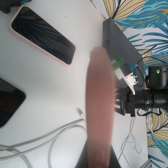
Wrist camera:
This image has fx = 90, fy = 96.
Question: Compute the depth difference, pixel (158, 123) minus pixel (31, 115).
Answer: The gap is 425 mm.

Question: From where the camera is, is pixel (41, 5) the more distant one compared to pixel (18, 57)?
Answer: Yes

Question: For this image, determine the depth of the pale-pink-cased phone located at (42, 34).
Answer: Approximately 251 mm.

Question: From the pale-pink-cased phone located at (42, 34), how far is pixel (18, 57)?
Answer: It comes to 79 mm.

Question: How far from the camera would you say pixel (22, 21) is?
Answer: Its depth is about 226 mm.

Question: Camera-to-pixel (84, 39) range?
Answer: That's 353 mm.

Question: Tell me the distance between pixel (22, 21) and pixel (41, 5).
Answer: They're about 81 mm apart.

